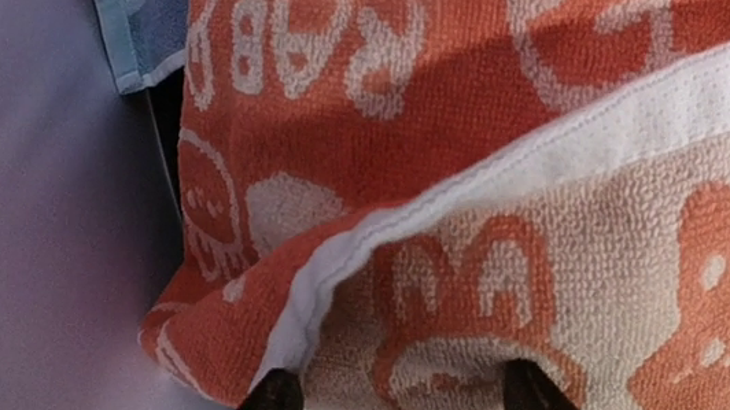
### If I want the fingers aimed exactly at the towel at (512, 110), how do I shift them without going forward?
Right 2.1 cm; up 5.5 cm

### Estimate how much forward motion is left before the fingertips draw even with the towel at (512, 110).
2.4 cm

